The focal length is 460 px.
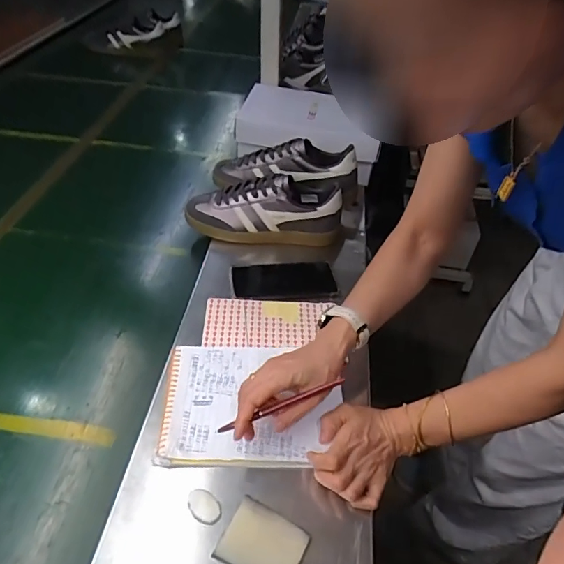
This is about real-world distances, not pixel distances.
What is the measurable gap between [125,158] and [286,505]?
29.60 inches

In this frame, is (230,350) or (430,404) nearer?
(430,404)

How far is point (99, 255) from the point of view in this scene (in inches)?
31.72

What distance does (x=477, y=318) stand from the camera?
169.9 centimetres

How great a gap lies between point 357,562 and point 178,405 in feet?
0.83

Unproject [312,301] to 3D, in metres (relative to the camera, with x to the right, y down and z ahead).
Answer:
(0.046, 0.030, 0.706)

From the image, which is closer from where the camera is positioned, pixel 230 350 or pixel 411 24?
pixel 411 24

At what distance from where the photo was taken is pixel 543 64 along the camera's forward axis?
273 mm

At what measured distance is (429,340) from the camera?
170.1 cm

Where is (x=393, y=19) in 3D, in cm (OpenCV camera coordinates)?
(6.3, -14.9, 26.2)

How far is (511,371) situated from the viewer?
43.0 cm

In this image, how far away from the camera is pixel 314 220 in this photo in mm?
765

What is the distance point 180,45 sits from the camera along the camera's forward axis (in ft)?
5.00

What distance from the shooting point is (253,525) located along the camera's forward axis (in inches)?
17.98

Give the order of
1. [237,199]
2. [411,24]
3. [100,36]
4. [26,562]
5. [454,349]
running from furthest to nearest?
[454,349] > [100,36] > [237,199] > [26,562] > [411,24]

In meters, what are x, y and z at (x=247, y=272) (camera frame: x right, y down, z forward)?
(-0.054, -0.015, 0.721)

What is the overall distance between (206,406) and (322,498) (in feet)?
0.55

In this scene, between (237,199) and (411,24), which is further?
(237,199)

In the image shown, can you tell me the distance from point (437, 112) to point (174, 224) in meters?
0.63

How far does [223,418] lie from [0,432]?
0.27 m

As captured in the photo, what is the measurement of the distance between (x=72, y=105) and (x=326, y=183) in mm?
907

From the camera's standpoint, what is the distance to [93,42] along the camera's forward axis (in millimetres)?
1411

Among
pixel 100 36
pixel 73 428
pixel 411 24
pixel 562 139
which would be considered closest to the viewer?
pixel 411 24
